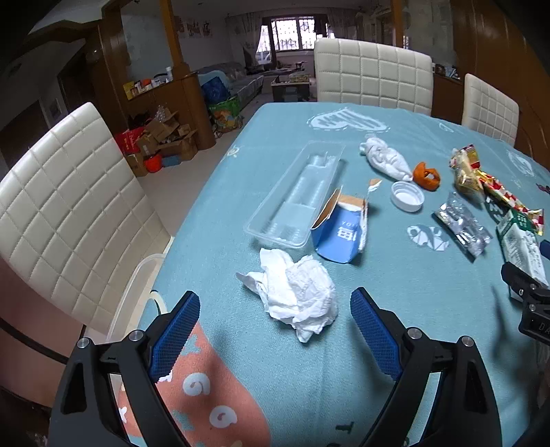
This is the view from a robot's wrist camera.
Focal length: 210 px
Question: Could you check which is nearer to the camera, the torn blue carton near [339, 234] or the spot at [194, 130]?
[A] the torn blue carton near [339, 234] [B] the spot at [194, 130]
Answer: [A] the torn blue carton near [339, 234]

Question: Which is at less depth: the spot at [149, 302] or the spot at [289, 112]?
[A] the spot at [289, 112] [B] the spot at [149, 302]
Answer: [B] the spot at [149, 302]

Question: Can you tell me which is farther away, the spot at [258, 168] or the crumpled white tissue near [299, 292]?
[A] the crumpled white tissue near [299, 292] [B] the spot at [258, 168]
Answer: [B] the spot at [258, 168]

Question: What is the distance between the camera and the blue tablecloth near [395, 292]?
[A] 26.7 centimetres [B] 14.2 centimetres
Answer: [B] 14.2 centimetres

Question: What distance separates the spot at [352, 216] from the camera?
[A] 19.8 centimetres [B] 9.1 centimetres [C] 1.9 centimetres [D] 4.1 centimetres
Answer: [A] 19.8 centimetres

Question: The spot at [327, 82] or the spot at [119, 99]: which one is nearer the camera?
[A] the spot at [327, 82] [B] the spot at [119, 99]
Answer: [A] the spot at [327, 82]

